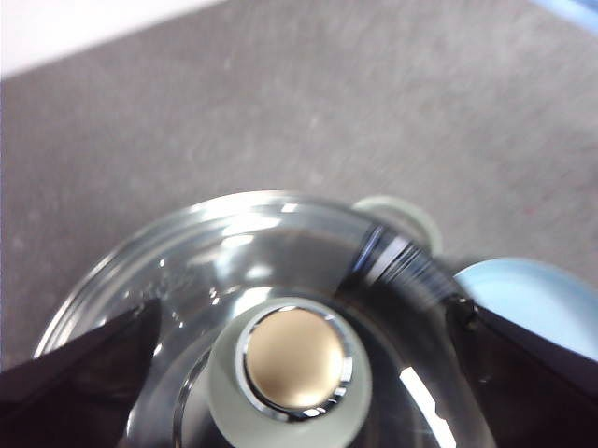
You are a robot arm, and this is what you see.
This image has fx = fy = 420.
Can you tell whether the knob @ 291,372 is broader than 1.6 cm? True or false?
True
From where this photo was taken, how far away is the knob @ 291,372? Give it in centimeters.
17 cm
